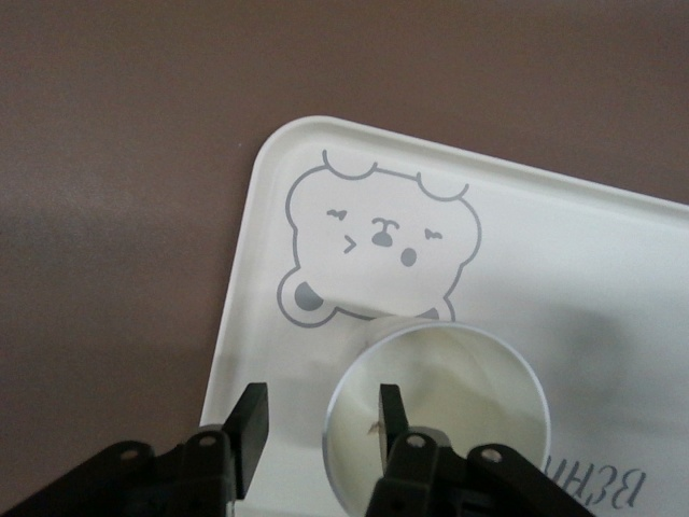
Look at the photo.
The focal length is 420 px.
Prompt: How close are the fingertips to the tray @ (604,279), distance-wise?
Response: 0.173 meters

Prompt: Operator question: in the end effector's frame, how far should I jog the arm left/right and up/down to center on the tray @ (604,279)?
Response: 0.152 meters to the right and 0.047 meters up

